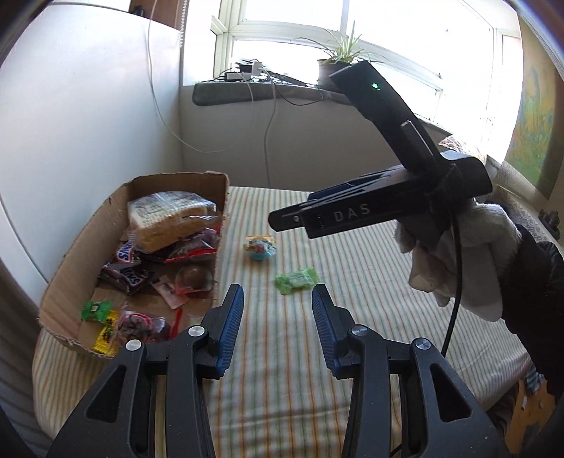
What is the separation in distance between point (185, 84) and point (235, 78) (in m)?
0.174

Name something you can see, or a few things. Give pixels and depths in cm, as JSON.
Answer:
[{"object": "chocolate bars", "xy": [127, 271], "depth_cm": 18.4}]

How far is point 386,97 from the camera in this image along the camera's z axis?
92 mm

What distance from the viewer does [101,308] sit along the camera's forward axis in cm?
15.8

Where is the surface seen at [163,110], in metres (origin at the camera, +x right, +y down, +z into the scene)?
(-0.310, -0.334, 0.461)

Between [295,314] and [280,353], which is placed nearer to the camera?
[280,353]

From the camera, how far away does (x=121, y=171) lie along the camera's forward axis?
343mm

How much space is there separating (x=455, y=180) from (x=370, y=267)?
194mm

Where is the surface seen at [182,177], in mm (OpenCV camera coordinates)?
(-137, -79, 283)

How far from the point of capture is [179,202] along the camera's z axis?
0.217 meters

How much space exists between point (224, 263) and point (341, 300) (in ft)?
0.447

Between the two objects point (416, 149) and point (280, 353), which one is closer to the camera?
point (416, 149)

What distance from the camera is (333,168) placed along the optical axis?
27.72 inches

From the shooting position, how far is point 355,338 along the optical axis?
7.2 cm

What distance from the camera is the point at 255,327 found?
0.182 meters

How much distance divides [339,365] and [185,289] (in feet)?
0.578

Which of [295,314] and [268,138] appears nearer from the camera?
[295,314]

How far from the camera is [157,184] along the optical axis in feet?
0.923
